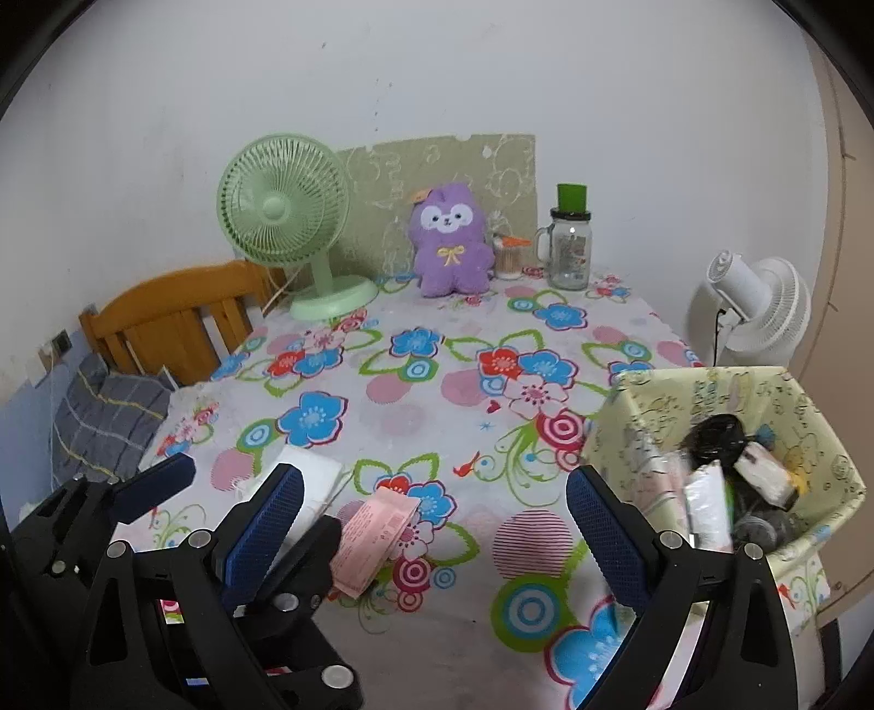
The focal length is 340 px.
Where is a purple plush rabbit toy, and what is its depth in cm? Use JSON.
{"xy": [447, 225], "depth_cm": 53.2}
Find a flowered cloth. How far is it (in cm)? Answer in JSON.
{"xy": [465, 405], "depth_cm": 33.8}
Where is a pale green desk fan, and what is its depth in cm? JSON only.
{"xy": [283, 190], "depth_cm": 38.4}
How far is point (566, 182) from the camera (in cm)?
55.4
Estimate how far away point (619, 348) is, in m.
0.389
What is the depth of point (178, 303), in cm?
68.9
